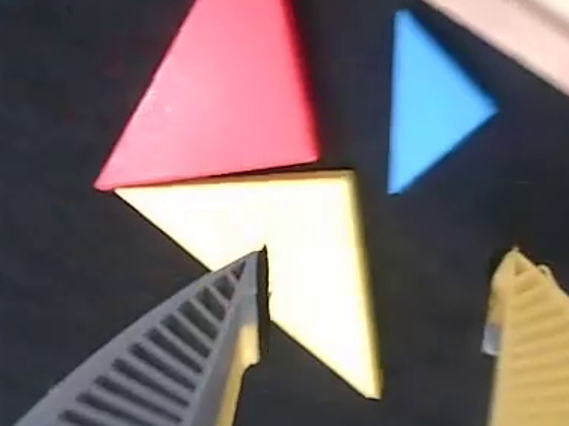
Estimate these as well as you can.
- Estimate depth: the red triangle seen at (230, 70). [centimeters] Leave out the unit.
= 18.5
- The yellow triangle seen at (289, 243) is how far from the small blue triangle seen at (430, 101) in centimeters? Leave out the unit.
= 5.8
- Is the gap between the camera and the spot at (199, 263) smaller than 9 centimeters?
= no
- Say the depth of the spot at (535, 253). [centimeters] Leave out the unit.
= 18.4
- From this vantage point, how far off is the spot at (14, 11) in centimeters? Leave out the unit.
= 19.6
